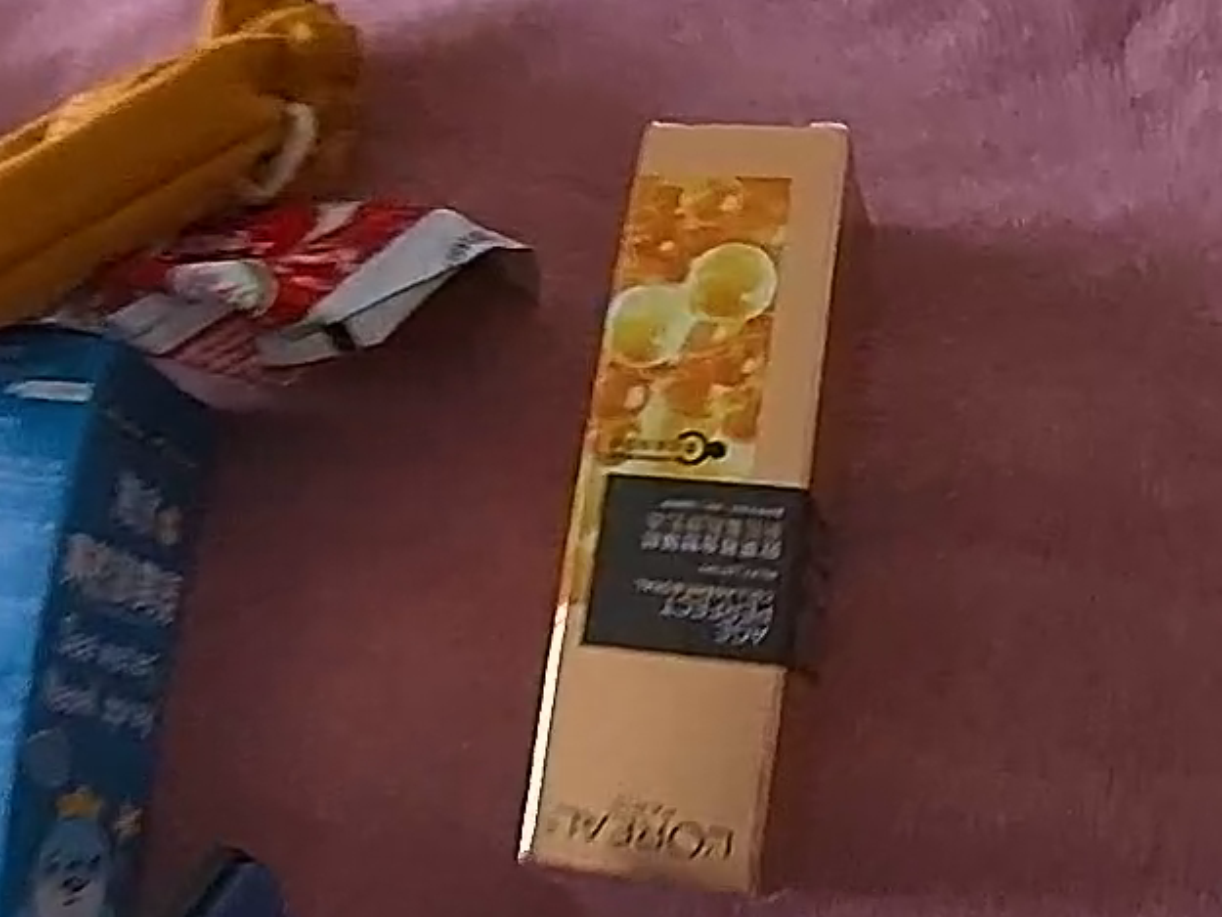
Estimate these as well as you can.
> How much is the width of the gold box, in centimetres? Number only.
4
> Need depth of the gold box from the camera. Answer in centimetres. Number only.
18
